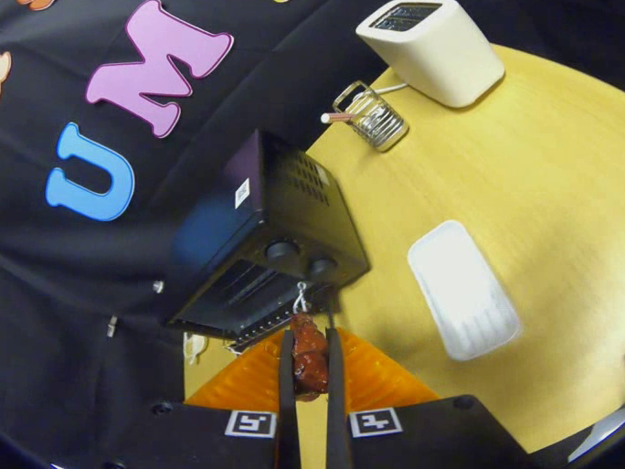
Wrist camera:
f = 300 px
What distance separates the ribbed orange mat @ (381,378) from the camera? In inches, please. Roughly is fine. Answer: 4
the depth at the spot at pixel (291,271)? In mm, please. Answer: 363
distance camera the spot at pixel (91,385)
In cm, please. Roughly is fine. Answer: 81
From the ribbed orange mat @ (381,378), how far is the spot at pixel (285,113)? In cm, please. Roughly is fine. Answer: 78
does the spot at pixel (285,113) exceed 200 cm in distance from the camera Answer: No.
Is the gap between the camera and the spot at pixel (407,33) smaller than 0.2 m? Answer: No.
